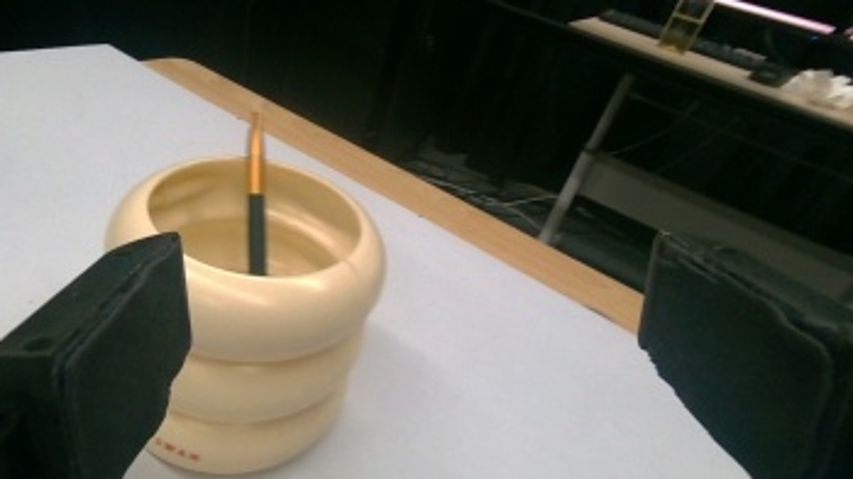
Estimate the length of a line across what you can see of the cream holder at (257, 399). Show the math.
Real span ≈ 12.6 cm
Edges: (225, 159), (289, 458)
Span in pixels = sqrt((289 - 225)^2 + (458 - 159)^2) = 306 px
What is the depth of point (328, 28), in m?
1.608
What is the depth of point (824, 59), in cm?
127.2
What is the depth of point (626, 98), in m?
1.608
